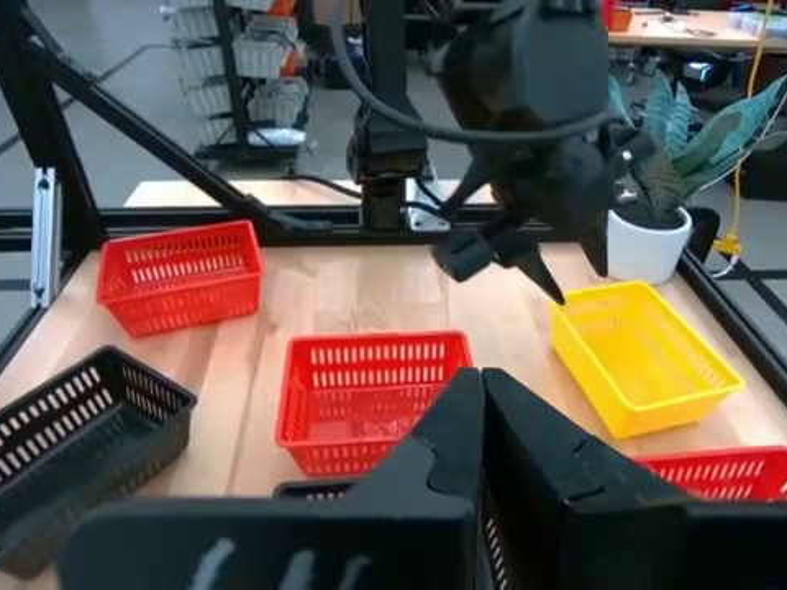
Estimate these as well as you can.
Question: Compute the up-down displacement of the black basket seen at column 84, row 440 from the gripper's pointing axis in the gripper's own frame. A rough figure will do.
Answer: 199 mm down.

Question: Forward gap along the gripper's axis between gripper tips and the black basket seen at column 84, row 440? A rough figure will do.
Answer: 259 mm.

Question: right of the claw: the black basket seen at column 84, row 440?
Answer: No.

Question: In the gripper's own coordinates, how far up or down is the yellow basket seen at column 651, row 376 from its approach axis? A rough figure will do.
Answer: 191 mm down.

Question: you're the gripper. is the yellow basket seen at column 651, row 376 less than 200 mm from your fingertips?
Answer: No.

